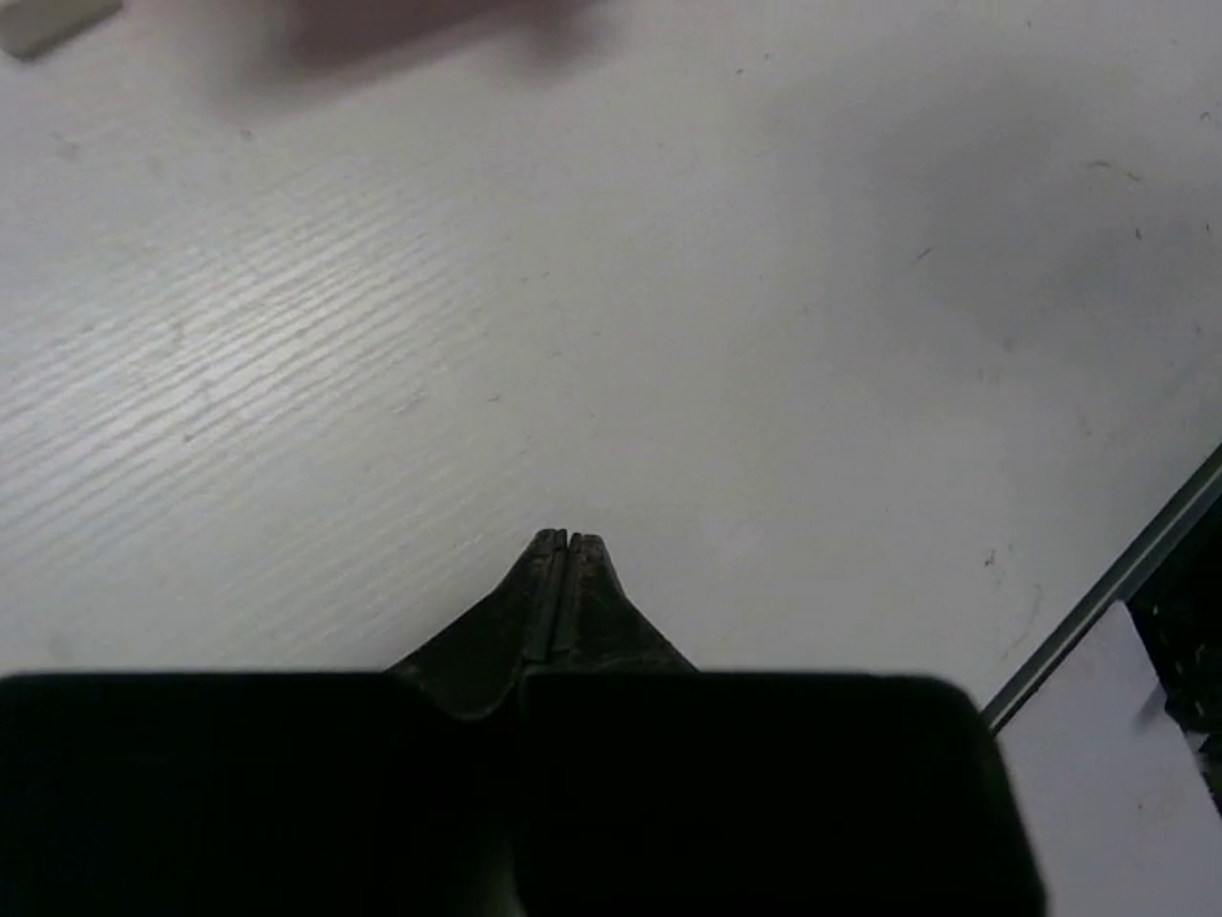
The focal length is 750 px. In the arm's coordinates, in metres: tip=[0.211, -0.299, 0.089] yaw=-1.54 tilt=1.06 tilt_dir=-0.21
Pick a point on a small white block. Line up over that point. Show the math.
Small white block: pixel (31, 33)
Where the gripper would land: (483, 552)
Gap right in the image ≈ -0.114 m
Gap up in the image ≈ 0.123 m
Image right, in the arm's axes = (cos(yaw), sin(yaw)) = (cos(-1.54), sin(-1.54)) = (0.031, -1.000)
Image up, in the arm's axes = (-sin(yaw), cos(yaw)) = (1.000, 0.031)
Move = gap right × image right + gap up × image up = -0.114 × (0.031, -1.000) + 0.123 × (1.000, 0.031) = (0.119, 0.118) m
New position = tip + move = (0.211, -0.299) + (0.119, 0.118) = (0.330, -0.181) m
Length of the move = √(0.119² + 0.118²) = 0.168 m
Lined up to begin with (within 0.02 m)? 0.168 ≥ 0.02, so no
